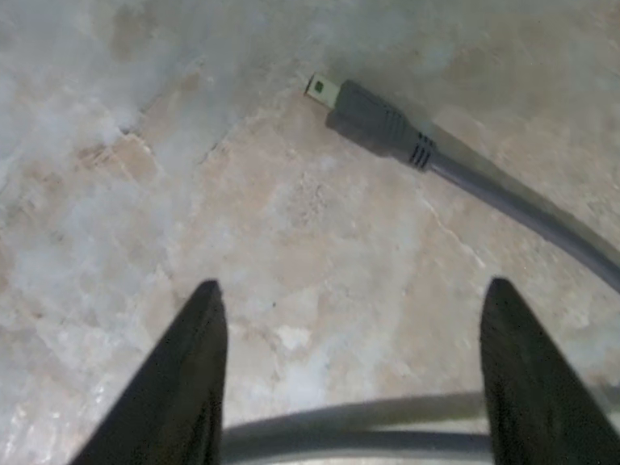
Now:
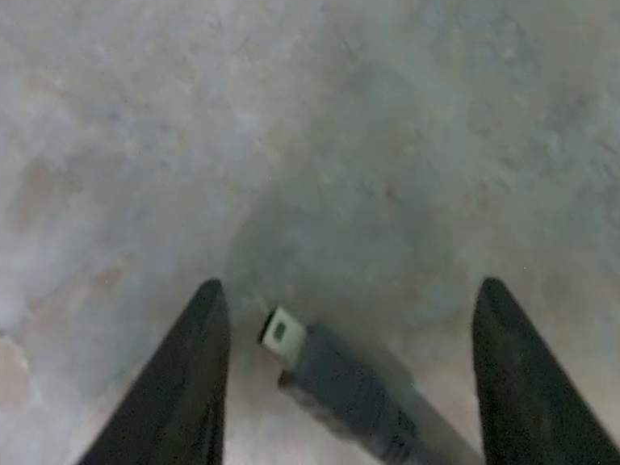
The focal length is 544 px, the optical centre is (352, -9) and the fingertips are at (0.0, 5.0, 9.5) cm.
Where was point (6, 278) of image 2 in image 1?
[121, 94]
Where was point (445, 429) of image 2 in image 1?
[459, 144]
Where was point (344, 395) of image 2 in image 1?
[373, 120]
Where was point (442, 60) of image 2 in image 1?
out of view
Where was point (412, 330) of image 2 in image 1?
[421, 80]
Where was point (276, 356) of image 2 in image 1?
[320, 102]
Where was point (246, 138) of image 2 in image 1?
out of view
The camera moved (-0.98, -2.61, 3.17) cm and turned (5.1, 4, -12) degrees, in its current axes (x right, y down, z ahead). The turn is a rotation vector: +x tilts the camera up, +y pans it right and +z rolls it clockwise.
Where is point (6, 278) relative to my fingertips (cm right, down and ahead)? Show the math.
In image 1: (121, 94)
Lens distortion: small
Without the rotation = (121, 94) rotated by (-5.1, -4, 12) degrees = (48, 92)
Shift in y = 92 − 278 = -186 px
Pixels from centre = 92 − (-9) = 101 px
Depth = (focal length × move down − pixels from centre × move ahead) / shift = (544 × (-2.61) − 101 × 3.17) / (-186) = (-1419.84 − 320.17) / (-186) = -1740.01 / (-186) = 9.4 cm
Right of the camera ≈ -5.9 cm
Down from the camera ≈ 4.6 cm
Offset = (right, down, depth) − fingertips = (-5.9, 4.6, 9.4) − (0.0, 5.0, 9.5) = (-5.9, -0.4, -0.1) cm
If I closed now, would that point be between the fingertips? no
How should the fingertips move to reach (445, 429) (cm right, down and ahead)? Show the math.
In image 1: (459, 144)
Lens distortion: small
Without the rotation = (459, 144) rotated by (-5.1, -4, 12) degrees = (383, 211)
Shift in y = 211 − 429 = -218 px
Pixels from centre = 211 − (-9) = 220 px
Depth = (focal length × move down − pixels from centre × move ahead) / shift = (544 × (-2.61) − 220 × 3.17) / (-218) = (-1419.84 − 697.4) / (-218) = -2117.24 / (-218) = 9.7 cm
Right of the camera ≈ 1.7 cm
Down from the camera ≈ 7.3 cm
Offset = (right, down, depth) − fingertips = (1.7, 7.3, 9.7) − (0.0, 5.0, 9.5) = (1.7, 2.3, 0.2) cm
If I closed now, would that point be between the fingertips? no
